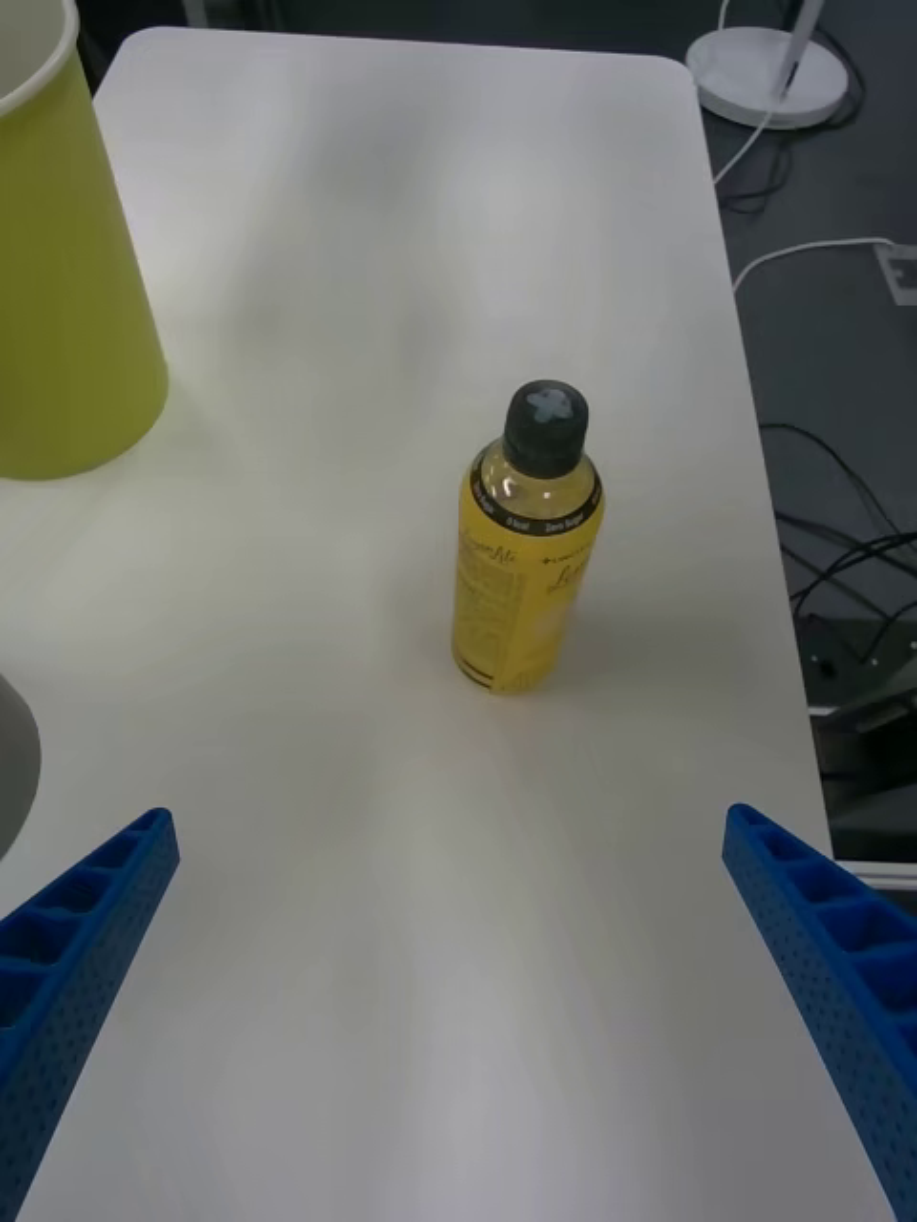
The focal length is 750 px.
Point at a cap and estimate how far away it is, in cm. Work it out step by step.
Pixel: (543, 430)
Opposite edges: (535, 477), (555, 381)
Size in pixels = √((555 − 535)² + (477 − 381)²) = 98 px
Physical size ≈ 3.6 cm
Distance from the camera = focal length × physical size / size in pixels = 750 × 3.6 / 98 = 27.6 cm
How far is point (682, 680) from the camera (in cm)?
44.6
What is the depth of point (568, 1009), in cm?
36.1
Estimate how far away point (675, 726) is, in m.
0.43
